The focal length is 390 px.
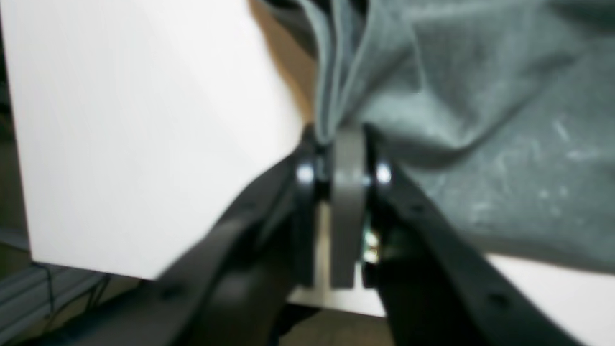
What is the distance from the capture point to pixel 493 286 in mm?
62

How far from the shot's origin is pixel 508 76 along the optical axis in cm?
13.0

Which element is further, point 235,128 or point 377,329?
point 377,329

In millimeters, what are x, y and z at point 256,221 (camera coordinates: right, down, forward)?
(-10, 10, 82)

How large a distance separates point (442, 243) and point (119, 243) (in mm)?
177

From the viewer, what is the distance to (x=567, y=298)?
0.15m

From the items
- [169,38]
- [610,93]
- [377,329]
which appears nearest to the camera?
[610,93]

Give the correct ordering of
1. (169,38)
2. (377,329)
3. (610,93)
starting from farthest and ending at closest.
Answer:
(377,329)
(169,38)
(610,93)

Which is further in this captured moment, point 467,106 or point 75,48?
point 75,48

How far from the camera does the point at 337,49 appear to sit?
128 mm

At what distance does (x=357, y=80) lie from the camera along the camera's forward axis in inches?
4.93

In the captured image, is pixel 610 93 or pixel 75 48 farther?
pixel 75 48

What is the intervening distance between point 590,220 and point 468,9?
0.09 metres

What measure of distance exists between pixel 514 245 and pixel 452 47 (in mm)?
78

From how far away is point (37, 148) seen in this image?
20.3cm

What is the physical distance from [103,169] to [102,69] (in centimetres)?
4.7

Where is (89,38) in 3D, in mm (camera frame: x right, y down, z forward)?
(-99, -61, 183)

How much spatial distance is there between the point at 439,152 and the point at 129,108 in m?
0.14

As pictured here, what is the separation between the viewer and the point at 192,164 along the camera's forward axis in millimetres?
182

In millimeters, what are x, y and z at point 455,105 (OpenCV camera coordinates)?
(53, -24, 137)

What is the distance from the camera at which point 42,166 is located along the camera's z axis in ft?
0.67

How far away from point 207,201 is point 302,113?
6.1cm

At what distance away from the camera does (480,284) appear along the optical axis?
63mm
